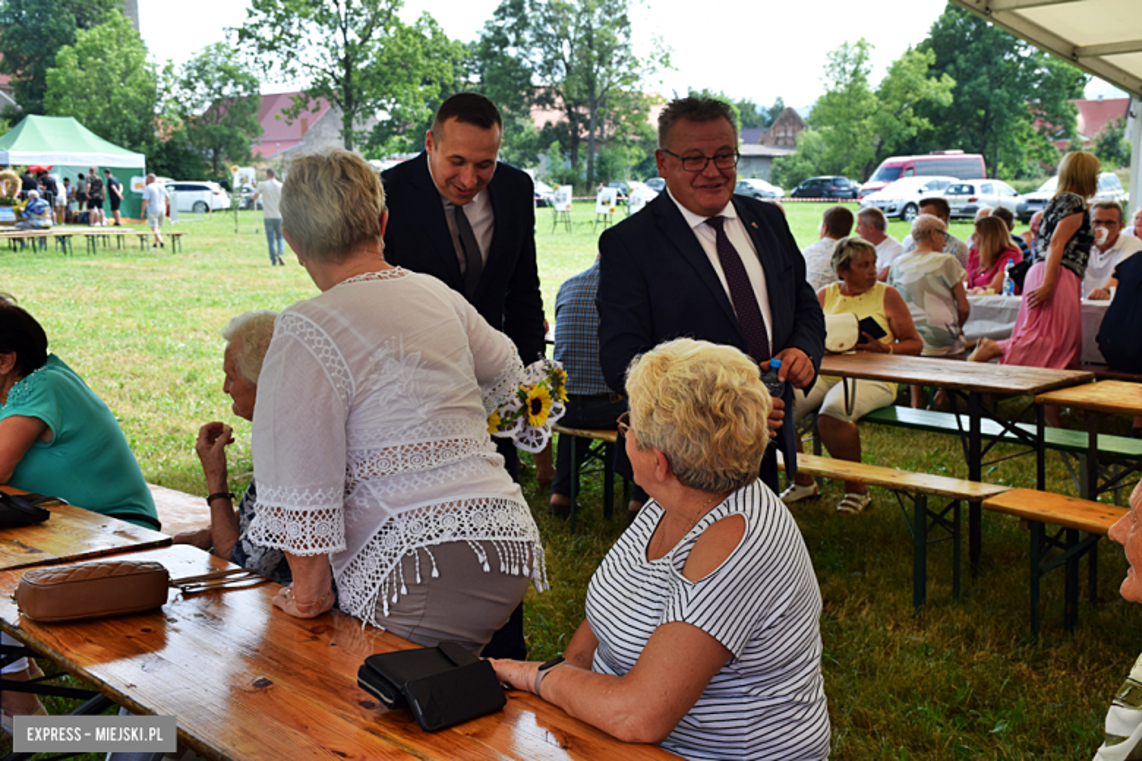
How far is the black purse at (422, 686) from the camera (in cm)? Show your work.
Edge pixels: (358, 686), (489, 663)
Real size ≈ 20.6 cm
Size in the image = sqrt((489 - 358)^2 + (686 - 663)^2) = 133 px
Focal length ≈ 920 px
Distance = focal length * real size / size in the image = 920 * 20.6 / 133 = 142.5 cm
